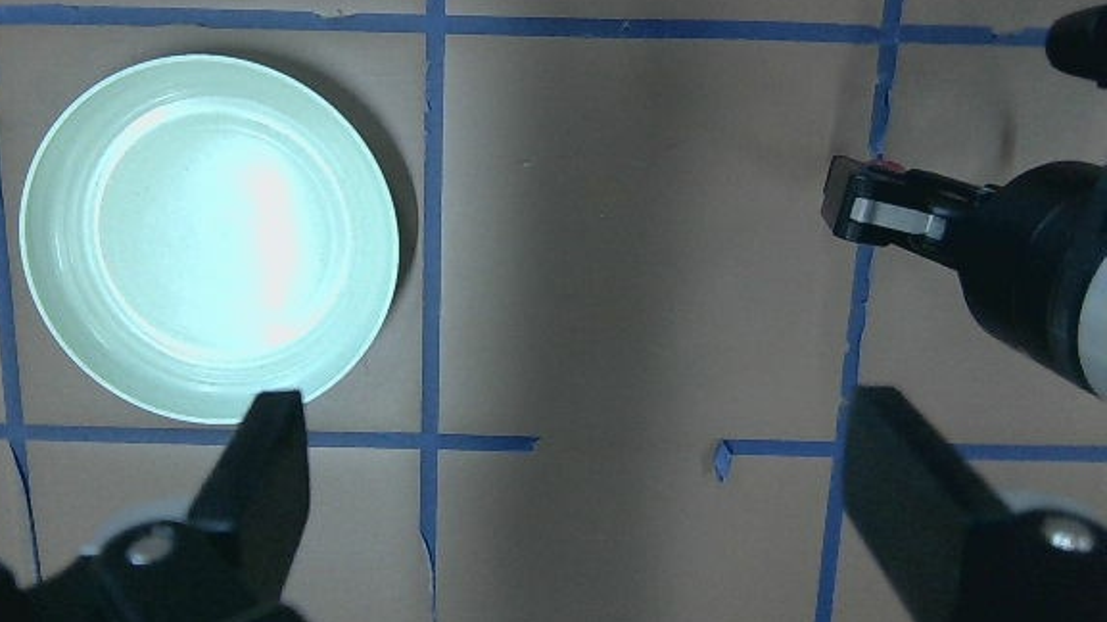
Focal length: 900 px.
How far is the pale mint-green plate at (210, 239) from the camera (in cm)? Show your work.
True size ≈ 19.8 cm
Edge pixels: (32, 289), (385, 183)
Apparent size = √((385 - 32)² + (289 - 183)²) = 369 px
Distance = focal length · true size / apparent size = 900 · 19.8 / 369 = 48.3 cm
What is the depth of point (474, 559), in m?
0.534
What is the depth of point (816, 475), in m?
0.524
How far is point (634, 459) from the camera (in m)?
0.521
